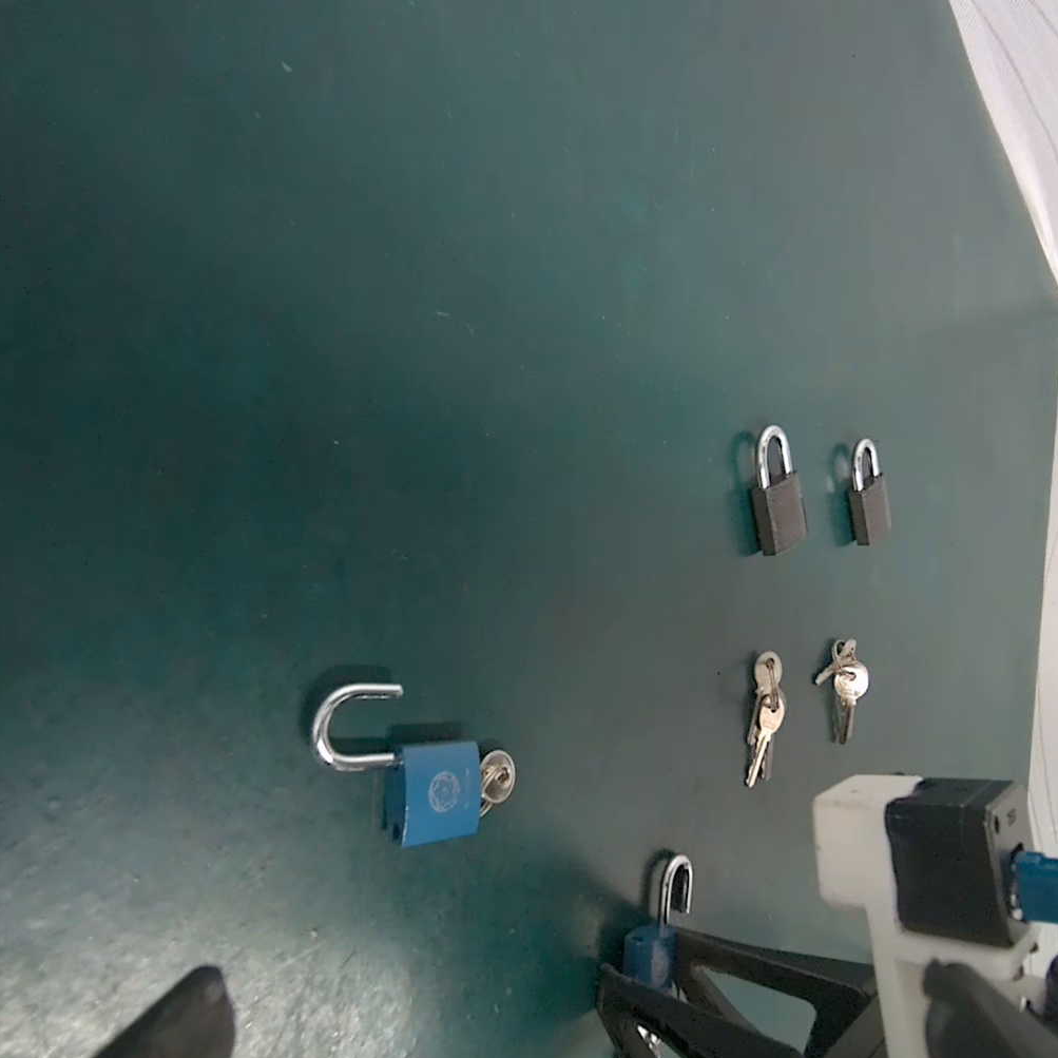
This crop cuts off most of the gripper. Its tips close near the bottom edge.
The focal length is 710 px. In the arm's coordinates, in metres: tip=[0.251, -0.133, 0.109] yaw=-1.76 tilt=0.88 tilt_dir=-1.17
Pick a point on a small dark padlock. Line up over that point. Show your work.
Small dark padlock: pixel (865, 498)
Spot straight below the gripper: (253, 834)
Error right in the image ≈ 0.313 m
Error up in the image ≈ 0.099 m
Image right, in the arm's axes = (cos(yaw), sin(yaw)) = (cos(-1.76), sin(-1.76)) = (-0.188, -0.982)
Image up, in the arm's axes = (-sin(yaw), cos(yaw)) = (0.982, -0.188)
Move = error right · image right + error up · image up = 0.313 · (-0.188, -0.982) + 0.099 · (0.982, -0.188) = (0.038, -0.326) m
Goal = tip + move = (0.251, -0.133) + (0.038, -0.326) = (0.289, -0.459) m
Length of the move = √(0.038² + (-0.326)²) = 0.328 m
Lined up to begin with (within 0.02 m)? 0.328 ≥ 0.02, so no
